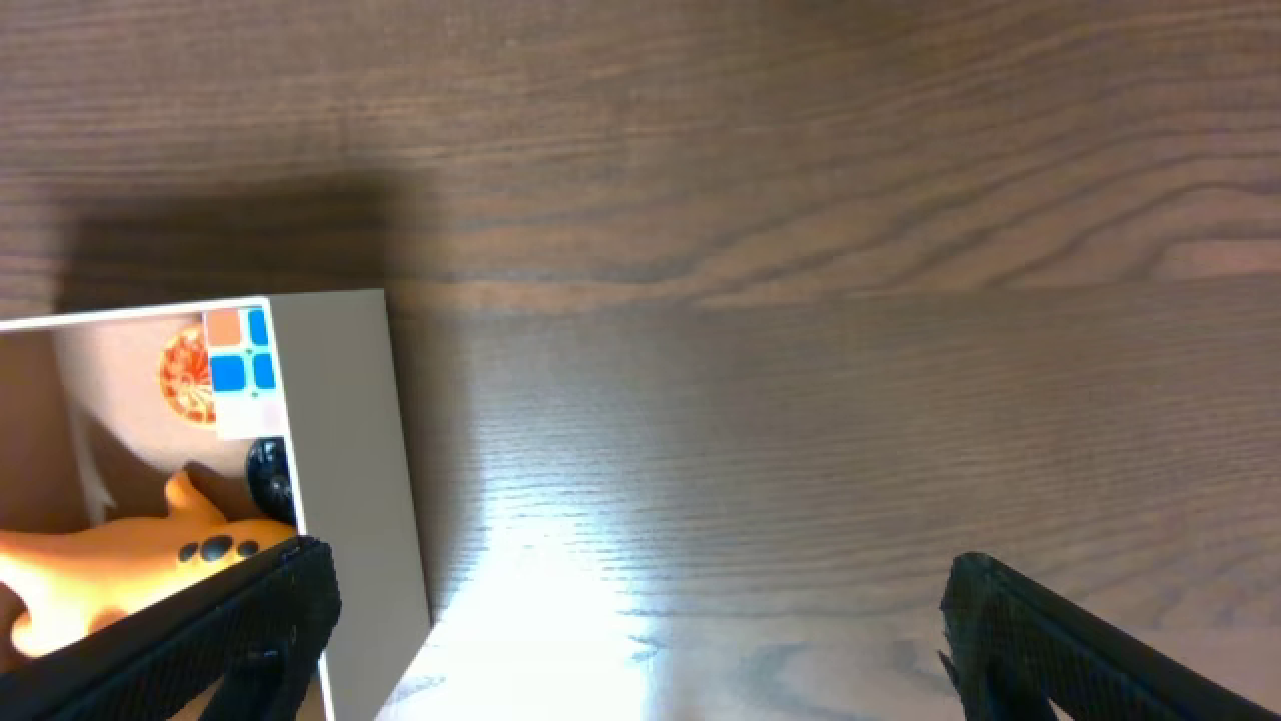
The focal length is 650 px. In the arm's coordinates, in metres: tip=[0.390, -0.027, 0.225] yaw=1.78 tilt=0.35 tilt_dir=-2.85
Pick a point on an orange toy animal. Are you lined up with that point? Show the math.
Orange toy animal: at (91, 573)
Spot straight below the gripper: (651, 391)
Gap right in the image ≈ -0.252 m
Gap up in the image ≈ -0.079 m
Image right, in the arm's axes = (cos(yaw), sin(yaw)) = (cos(1.78), sin(1.78)) = (-0.208, 0.978)
Image up, in the arm's axes = (-sin(yaw), cos(yaw)) = (-0.978, -0.208)
Move = gap right × image right + gap up × image up = -0.252 × (-0.208, 0.978) + (-0.079) × (-0.978, -0.208) = (0.130, -0.230) m
Goal = tip + move = (0.390, -0.027) + (0.130, -0.230) = (0.520, -0.257) m
Length of the move = √(0.130² + (-0.230)²) = 0.264 m
Lined up (within 0.02 m)? 0.264 ≥ 0.02, so no
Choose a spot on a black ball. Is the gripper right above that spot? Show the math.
Black ball: at (269, 461)
Spot straight below the gripper: (651, 391)
Gap right in the image ≈ -0.183 m
Gap up in the image ≈ -0.033 m
Image right, in the arm's axes = (cos(yaw), sin(yaw)) = (cos(1.78), sin(1.78)) = (-0.208, 0.978)
Image up, in the arm's axes = (-sin(yaw), cos(yaw)) = (-0.978, -0.208)
Move = gap right × image right + gap up × image up = -0.183 × (-0.208, 0.978) + (-0.033) × (-0.978, -0.208) = (0.070, -0.172) m
Goal = tip + move = (0.390, -0.027) + (0.070, -0.172) = (0.460, -0.199) m
Length of the move = √(0.070² + (-0.172)²) = 0.186 m
Lined up (within 0.02 m)? 0.186 ≥ 0.02, so no
